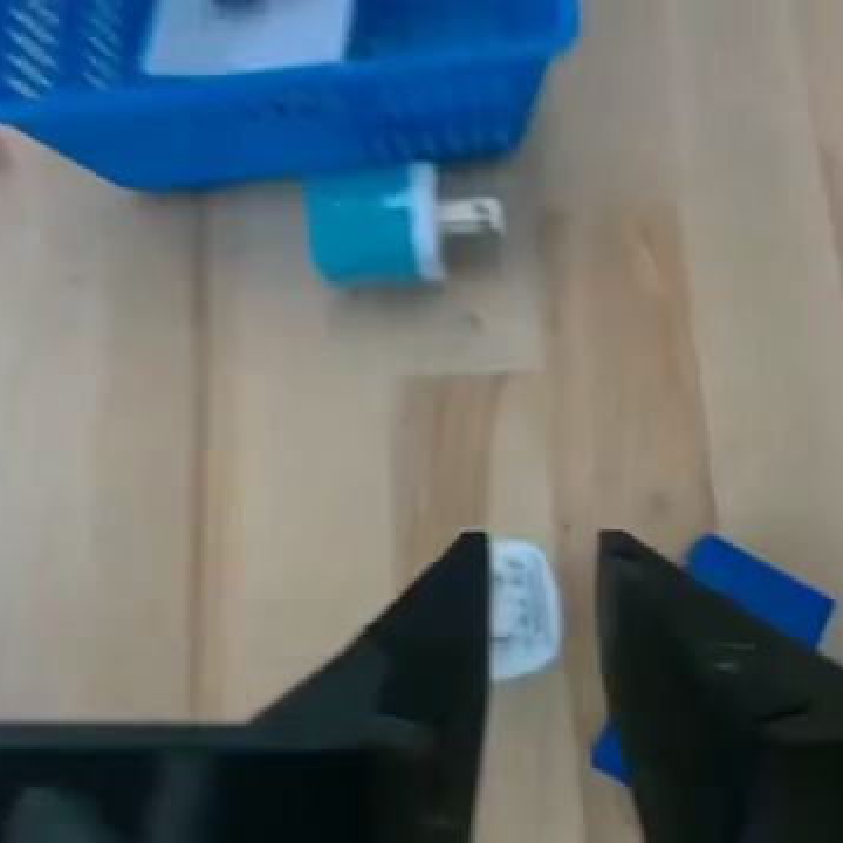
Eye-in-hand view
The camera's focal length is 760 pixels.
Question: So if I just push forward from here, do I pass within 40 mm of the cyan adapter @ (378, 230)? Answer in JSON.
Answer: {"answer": false}

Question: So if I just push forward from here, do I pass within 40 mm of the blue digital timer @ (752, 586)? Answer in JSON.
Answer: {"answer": false}

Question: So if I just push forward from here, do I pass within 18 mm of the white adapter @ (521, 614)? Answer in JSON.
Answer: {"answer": false}

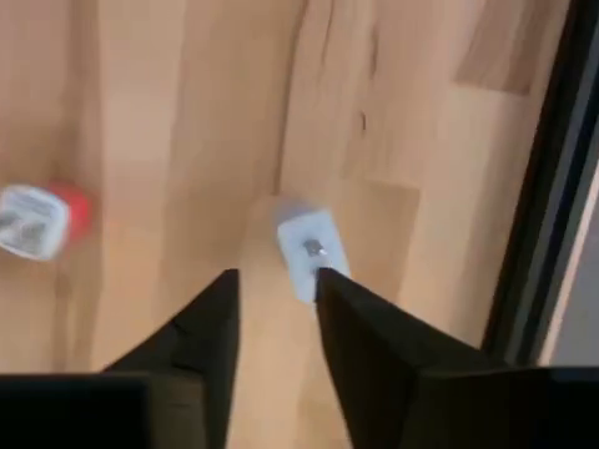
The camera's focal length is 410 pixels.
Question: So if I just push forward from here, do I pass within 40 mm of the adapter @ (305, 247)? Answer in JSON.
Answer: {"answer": true}

